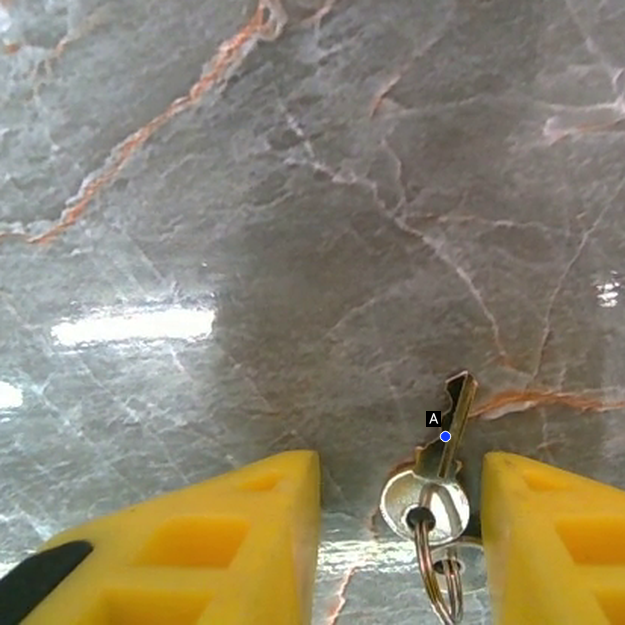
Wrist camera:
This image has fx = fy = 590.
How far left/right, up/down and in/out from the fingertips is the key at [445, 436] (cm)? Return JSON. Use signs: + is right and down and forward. {"right_cm": 0.6, "down_cm": -0.9, "forward_cm": 0.0}
